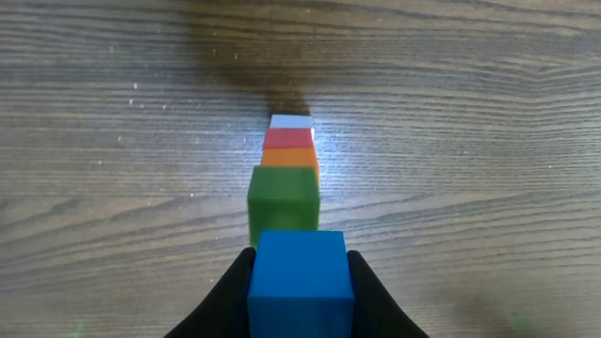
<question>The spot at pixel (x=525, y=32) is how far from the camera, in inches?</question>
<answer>7.3 in</answer>
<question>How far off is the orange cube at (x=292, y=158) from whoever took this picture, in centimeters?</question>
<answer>14.4 cm</answer>
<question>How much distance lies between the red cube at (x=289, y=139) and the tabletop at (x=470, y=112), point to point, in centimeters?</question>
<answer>12.9 cm</answer>
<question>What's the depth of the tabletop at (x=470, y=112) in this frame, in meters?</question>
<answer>0.204 m</answer>
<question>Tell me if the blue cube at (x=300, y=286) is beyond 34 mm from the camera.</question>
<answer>yep</answer>
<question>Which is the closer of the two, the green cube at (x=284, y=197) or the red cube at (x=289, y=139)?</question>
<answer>the green cube</answer>
